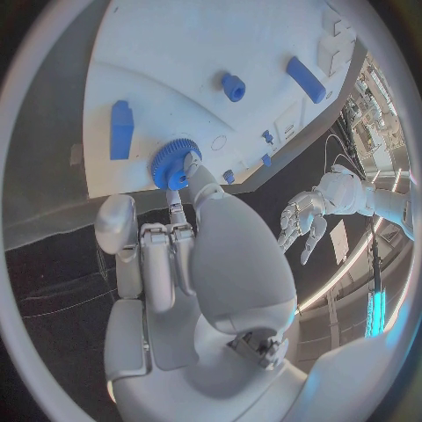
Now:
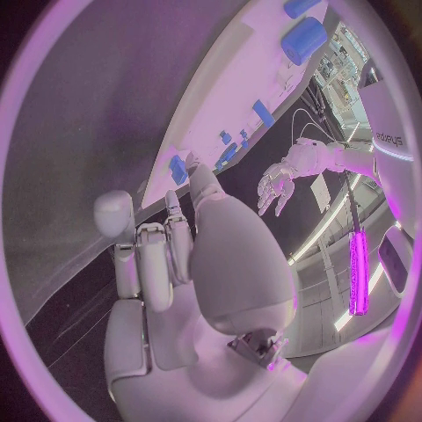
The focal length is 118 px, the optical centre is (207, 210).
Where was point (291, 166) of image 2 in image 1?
[325, 198]
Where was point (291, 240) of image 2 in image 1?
[300, 289]
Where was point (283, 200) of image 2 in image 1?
[312, 242]
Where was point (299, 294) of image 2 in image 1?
[297, 347]
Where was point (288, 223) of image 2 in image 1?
[300, 270]
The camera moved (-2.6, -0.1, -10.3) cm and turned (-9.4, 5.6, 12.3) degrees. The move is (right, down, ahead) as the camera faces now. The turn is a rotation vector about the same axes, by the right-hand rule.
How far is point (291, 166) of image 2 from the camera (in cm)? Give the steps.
Same point in image 1: (325, 198)
Lens distortion: too large to triangulate
Depth ≈ 31.9 cm
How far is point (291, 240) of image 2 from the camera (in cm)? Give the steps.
Same point in image 1: (300, 289)
Lens distortion: too large to triangulate
Depth ≈ 104.1 cm
